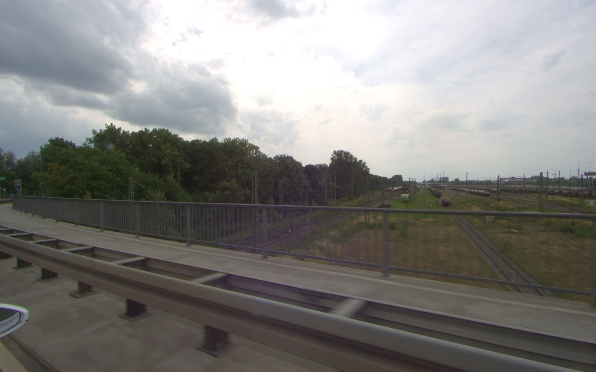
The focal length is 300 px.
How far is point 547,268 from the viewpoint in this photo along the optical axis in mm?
34958

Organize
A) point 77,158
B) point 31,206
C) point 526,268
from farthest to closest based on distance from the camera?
point 77,158, point 526,268, point 31,206

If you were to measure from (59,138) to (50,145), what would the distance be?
31.1 feet

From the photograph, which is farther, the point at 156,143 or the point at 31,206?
the point at 156,143

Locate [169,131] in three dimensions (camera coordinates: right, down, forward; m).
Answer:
(-32.75, -14.66, 77.71)

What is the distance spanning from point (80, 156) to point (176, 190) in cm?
1734

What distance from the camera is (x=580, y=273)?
32.7 m

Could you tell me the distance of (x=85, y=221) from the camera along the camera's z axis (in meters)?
10.9

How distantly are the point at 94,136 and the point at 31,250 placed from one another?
3192 inches

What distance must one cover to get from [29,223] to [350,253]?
36975 mm

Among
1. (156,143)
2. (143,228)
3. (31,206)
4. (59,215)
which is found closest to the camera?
(143,228)

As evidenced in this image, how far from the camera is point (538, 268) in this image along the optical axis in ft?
116

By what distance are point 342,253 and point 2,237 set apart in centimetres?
3802

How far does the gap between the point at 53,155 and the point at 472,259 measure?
230ft

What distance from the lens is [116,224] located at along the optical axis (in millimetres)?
9365

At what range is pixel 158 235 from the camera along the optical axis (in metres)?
7.88

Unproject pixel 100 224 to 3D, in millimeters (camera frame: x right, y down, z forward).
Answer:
(-6576, 1048, 10100)

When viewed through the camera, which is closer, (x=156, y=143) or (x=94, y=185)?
(x=94, y=185)

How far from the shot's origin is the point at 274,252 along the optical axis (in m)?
43.8

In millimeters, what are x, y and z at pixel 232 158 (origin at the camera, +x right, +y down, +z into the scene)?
(-17082, -8304, 78567)

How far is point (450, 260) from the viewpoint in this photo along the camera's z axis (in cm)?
3879

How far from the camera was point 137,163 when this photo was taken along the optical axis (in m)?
71.5

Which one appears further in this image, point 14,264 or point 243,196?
point 243,196
